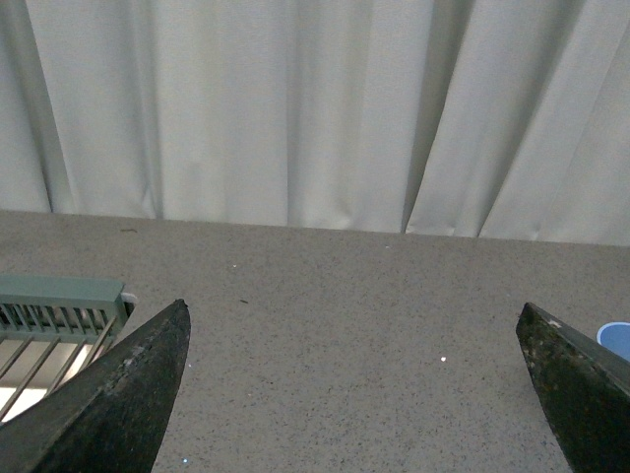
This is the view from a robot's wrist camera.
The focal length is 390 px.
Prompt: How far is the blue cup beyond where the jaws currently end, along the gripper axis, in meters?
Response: 0.180 m

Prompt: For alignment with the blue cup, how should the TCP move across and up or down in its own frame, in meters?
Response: Right 0.257 m, then down 0.175 m

